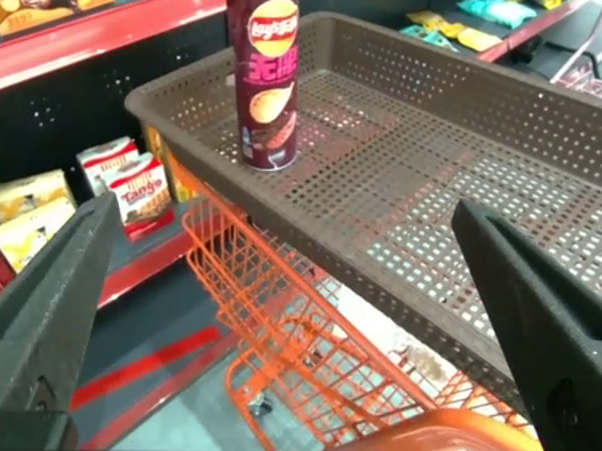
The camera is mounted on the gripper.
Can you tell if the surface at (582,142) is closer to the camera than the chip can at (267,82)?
No

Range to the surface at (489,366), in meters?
0.305

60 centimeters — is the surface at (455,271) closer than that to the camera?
Yes

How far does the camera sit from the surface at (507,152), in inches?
23.1

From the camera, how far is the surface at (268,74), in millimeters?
430

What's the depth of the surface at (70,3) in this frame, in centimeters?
45.4

